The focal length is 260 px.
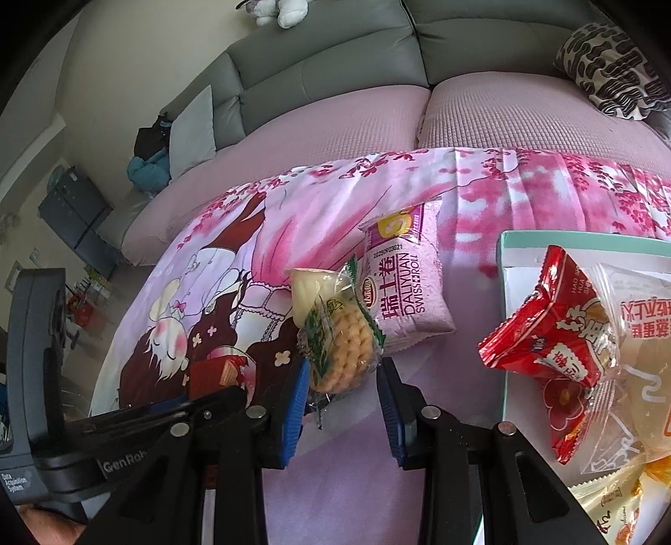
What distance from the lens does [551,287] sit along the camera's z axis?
0.255 feet

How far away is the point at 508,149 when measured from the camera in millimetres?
209

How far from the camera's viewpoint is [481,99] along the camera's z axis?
301 mm

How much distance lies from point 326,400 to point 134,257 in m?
1.416

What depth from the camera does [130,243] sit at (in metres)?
0.965

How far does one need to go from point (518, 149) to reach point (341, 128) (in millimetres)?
337

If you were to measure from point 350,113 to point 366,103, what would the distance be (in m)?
0.067

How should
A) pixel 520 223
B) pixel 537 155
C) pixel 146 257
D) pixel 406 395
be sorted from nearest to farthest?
pixel 406 395 → pixel 520 223 → pixel 537 155 → pixel 146 257

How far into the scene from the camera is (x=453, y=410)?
0.365 ft

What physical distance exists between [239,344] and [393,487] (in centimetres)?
15.4

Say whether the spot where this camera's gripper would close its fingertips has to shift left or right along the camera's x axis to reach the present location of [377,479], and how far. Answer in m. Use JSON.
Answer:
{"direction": "right", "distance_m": 0.018}

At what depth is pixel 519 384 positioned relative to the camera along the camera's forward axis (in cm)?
10.0

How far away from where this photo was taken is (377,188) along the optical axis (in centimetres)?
23.5

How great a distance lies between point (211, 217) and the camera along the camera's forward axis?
0.369 metres

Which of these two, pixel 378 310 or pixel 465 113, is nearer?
pixel 378 310

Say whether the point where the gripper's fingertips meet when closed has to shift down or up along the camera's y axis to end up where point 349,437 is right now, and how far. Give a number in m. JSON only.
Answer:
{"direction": "down", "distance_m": 0.040}

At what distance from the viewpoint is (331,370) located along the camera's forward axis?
11.6 cm

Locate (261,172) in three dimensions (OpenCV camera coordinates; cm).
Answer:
(-15.2, -23.7, 43.9)

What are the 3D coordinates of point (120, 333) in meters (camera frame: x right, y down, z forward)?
(-0.352, 0.059, 0.298)

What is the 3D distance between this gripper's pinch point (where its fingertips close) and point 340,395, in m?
0.024

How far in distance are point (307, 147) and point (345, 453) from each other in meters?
0.476

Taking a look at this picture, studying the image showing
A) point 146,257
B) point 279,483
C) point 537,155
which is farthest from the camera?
point 146,257

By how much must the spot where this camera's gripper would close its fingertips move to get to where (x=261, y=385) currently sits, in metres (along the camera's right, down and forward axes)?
(-0.055, 0.026, 0.036)

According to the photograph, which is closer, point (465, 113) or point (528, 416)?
point (528, 416)

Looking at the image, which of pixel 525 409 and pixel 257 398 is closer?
pixel 525 409

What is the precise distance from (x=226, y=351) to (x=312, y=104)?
0.832 metres

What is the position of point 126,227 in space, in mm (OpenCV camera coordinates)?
(-1234, -393, 1065)
